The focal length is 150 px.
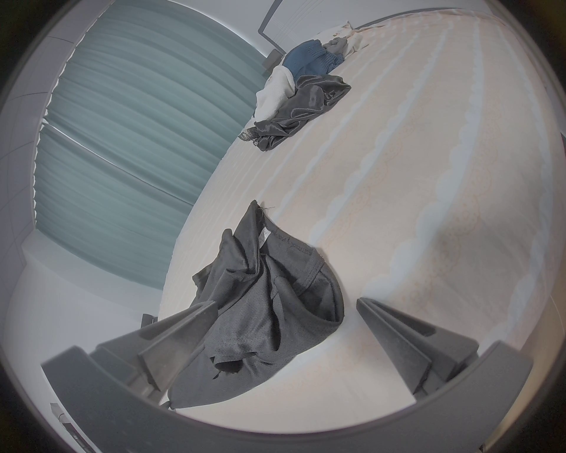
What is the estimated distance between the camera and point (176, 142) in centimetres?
116.3

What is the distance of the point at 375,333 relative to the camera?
65 millimetres

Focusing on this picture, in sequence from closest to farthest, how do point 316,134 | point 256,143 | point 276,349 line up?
1. point 276,349
2. point 316,134
3. point 256,143

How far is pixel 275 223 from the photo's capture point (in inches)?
7.94

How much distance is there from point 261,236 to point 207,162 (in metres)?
1.54

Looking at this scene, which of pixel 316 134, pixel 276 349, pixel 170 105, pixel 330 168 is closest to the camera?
pixel 276 349

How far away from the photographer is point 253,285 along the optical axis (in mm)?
162

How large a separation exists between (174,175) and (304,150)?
1623 mm

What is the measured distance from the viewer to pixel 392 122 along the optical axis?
0.391ft

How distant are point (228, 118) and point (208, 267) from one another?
152.4 cm

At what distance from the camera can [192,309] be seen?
70mm

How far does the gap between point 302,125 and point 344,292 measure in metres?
0.29

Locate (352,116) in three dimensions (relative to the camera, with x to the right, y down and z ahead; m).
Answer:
(0.095, -0.150, 0.171)

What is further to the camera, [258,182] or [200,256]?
[200,256]

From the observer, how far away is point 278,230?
0.19 meters

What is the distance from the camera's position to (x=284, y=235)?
176mm

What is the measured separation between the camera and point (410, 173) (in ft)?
0.30

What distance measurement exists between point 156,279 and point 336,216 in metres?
2.73

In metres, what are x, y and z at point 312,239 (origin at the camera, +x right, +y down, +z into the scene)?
(0.028, 0.013, 0.145)

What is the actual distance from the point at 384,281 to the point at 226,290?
155 millimetres

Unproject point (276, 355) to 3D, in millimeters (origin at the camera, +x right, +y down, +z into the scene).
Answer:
(-4, 99, 96)

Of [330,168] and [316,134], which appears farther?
[316,134]

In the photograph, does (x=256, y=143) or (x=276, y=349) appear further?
(x=256, y=143)
